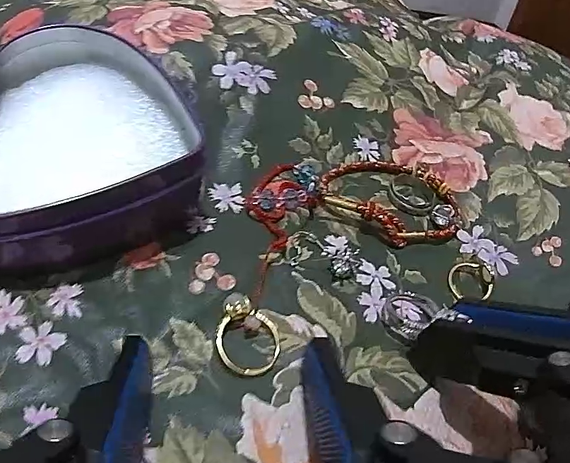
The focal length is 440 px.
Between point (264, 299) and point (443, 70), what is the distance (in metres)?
0.188

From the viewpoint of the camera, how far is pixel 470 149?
20.7 centimetres

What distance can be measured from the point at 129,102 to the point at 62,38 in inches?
1.89

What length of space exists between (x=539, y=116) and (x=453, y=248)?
0.110 meters

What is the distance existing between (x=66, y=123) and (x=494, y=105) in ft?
0.712

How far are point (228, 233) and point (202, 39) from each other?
101mm

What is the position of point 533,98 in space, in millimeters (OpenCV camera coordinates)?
(149, -78, 218)

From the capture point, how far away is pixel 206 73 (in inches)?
7.23

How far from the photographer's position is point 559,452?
0.066 m

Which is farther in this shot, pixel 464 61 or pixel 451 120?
pixel 464 61

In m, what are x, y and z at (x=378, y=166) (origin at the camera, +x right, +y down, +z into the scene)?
(0.044, -0.030, 0.197)

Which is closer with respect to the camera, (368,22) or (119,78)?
(119,78)

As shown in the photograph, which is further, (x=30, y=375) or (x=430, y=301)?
(x=430, y=301)

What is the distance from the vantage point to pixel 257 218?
16.4 cm

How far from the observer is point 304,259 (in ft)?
0.498

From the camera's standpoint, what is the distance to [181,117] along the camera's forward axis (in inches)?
5.49

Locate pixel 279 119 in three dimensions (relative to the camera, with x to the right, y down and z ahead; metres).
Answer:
(-0.002, -0.050, 0.190)

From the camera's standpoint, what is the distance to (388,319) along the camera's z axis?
14.4cm

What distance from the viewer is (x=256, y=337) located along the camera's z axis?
0.129m

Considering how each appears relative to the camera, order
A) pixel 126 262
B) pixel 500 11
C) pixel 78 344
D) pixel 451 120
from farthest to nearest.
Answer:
pixel 500 11 → pixel 451 120 → pixel 126 262 → pixel 78 344

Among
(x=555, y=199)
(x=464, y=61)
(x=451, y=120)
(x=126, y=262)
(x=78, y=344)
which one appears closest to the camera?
(x=78, y=344)

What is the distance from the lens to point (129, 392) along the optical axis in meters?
0.090

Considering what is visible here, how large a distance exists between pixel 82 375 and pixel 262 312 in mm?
58
